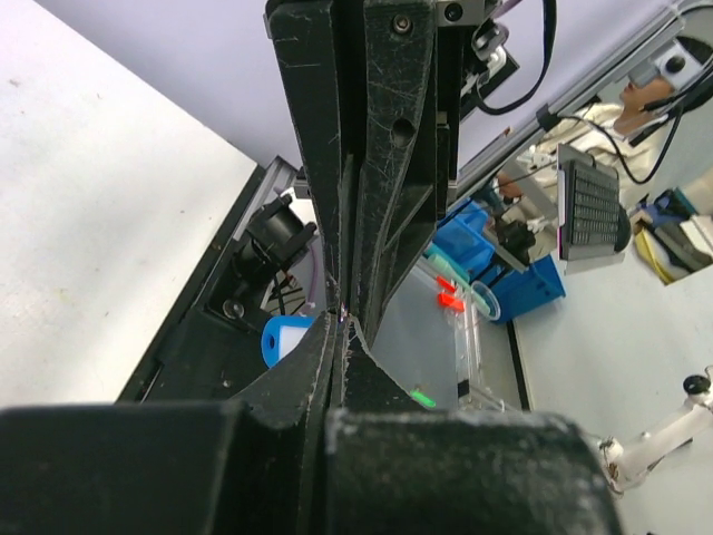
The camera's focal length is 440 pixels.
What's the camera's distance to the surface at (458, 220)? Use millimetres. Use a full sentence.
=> The camera sees the surface at (458, 220) at a depth of 1086 mm.
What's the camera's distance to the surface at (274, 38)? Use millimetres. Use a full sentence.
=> The camera sees the surface at (274, 38) at a depth of 148 mm.
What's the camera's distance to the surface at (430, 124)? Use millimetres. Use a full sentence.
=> The camera sees the surface at (430, 124) at a depth of 170 mm.
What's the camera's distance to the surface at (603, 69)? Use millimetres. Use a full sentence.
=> The camera sees the surface at (603, 69) at a depth of 649 mm.
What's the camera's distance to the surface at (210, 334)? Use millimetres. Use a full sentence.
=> The camera sees the surface at (210, 334) at a depth of 556 mm.
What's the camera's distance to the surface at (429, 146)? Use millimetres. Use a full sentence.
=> The camera sees the surface at (429, 146) at a depth of 177 mm.
